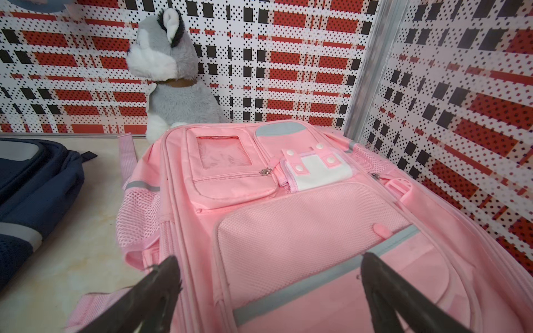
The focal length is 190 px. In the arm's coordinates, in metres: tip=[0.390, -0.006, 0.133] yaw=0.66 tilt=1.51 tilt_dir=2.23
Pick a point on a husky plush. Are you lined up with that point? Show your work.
Husky plush: at (173, 72)
Going straight down, the gripper lands at: (262, 327)
Offset right in the image ≈ -0.174 m
Offset up in the image ≈ 0.309 m
Image right, in the arm's axes = (cos(yaw), sin(yaw)) = (cos(0.66), sin(0.66)) = (0.790, 0.613)
Image up, in the arm's axes = (-sin(yaw), cos(yaw)) = (-0.613, 0.790)
Move = offset right × image right + offset up × image up = -0.174 × (0.790, 0.613) + 0.309 × (-0.613, 0.790) = (-0.327, 0.137) m
Target = tip + move = (0.390, -0.006) + (-0.327, 0.137) = (0.063, 0.131) m
Length of the move = √((-0.327)² + 0.137²) = 0.355 m
Lined up (within 0.02 m)? 0.355 ≥ 0.02, so no
